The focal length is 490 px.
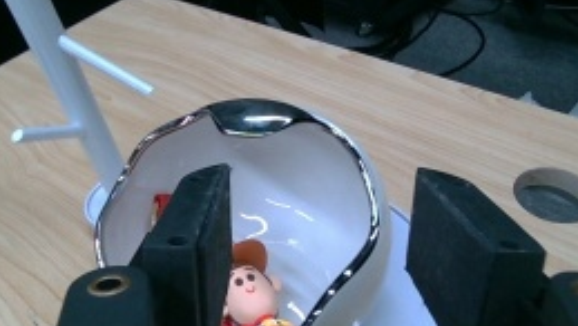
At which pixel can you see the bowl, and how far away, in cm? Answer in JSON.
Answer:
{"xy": [302, 199], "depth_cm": 26.8}

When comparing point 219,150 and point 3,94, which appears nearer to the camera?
point 219,150

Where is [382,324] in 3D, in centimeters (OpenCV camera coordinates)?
(4.8, 8.4, 24.7)

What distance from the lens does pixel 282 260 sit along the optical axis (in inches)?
10.26

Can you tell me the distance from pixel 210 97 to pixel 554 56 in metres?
1.374

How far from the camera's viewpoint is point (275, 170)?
0.886 ft

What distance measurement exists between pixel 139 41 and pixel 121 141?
0.170 metres

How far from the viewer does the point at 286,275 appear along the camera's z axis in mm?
256

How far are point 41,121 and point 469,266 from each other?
45.4 cm

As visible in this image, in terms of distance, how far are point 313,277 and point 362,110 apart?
18.6cm

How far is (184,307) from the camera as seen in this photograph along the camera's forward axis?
0.244ft

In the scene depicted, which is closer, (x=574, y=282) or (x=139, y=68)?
(x=574, y=282)

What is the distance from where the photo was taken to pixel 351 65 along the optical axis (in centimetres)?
44.9

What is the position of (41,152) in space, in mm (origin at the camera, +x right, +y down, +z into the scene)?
(-212, -8, 412)

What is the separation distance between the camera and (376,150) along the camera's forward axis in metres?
0.363

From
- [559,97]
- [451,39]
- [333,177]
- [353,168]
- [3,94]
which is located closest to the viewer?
[353,168]

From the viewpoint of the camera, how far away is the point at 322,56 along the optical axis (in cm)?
46.5

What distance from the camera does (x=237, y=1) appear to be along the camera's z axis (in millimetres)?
1498
